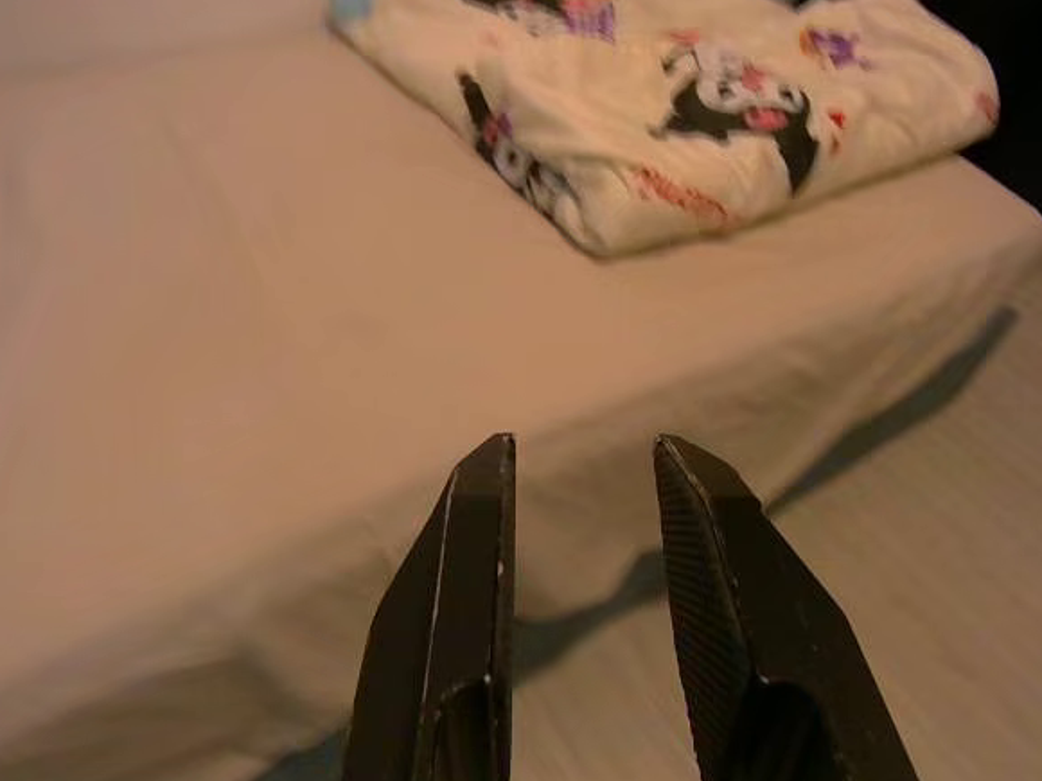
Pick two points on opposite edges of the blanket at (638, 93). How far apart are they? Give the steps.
Physical size ~ 71.8 cm
Opposite edges: (443, 118), (979, 50)
Size in the image = sqrt((979 - 443)**2 + (118 - 50)**2) = 540 px
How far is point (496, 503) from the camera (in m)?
0.087
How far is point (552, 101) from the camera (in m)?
0.751
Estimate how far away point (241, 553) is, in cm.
48.6
